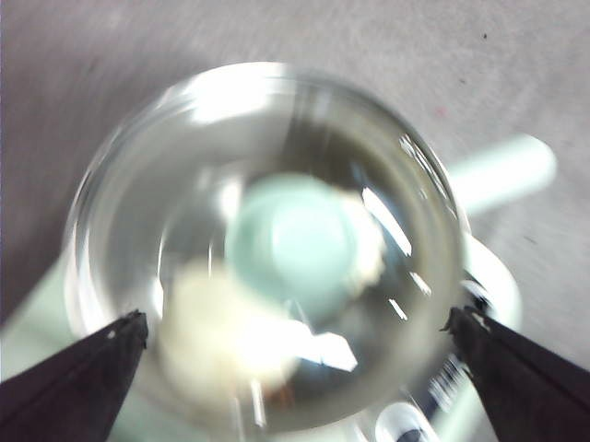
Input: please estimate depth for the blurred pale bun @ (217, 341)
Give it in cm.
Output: 18.7
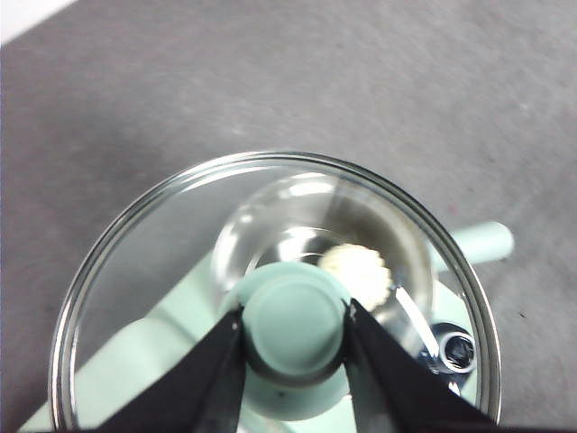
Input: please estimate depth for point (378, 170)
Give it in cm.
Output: 47.9
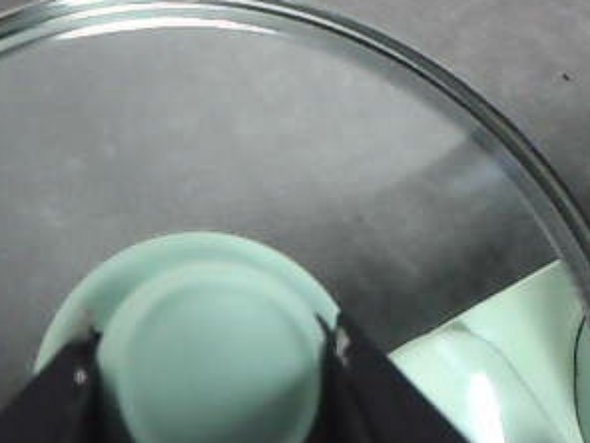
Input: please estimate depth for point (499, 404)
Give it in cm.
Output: 36.0
